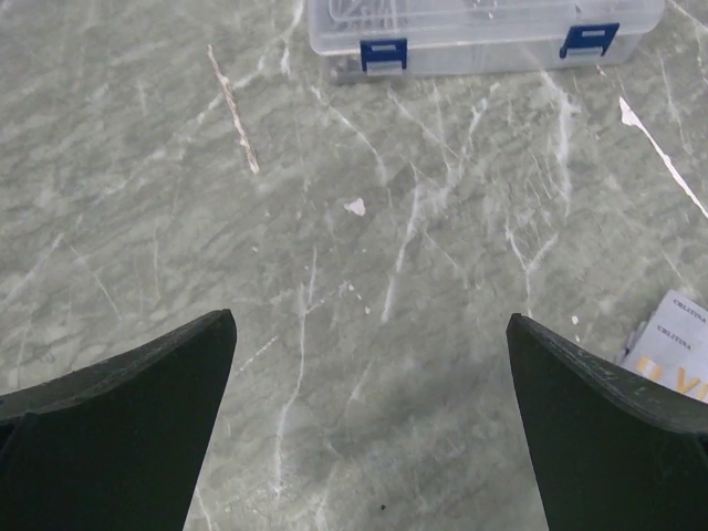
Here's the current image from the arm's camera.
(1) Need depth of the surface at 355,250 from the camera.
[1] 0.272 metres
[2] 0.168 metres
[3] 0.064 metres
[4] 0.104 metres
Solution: 1
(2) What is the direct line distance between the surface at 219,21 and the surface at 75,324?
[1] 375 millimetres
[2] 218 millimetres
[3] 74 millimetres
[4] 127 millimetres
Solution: 2
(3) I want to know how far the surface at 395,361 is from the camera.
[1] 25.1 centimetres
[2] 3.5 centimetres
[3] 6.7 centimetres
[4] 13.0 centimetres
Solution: 1
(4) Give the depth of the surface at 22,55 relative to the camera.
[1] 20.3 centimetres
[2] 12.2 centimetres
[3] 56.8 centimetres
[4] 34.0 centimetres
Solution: 4
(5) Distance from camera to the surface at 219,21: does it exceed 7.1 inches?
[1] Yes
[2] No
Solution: 1
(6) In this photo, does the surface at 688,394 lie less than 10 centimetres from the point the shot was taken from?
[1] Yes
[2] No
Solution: 2
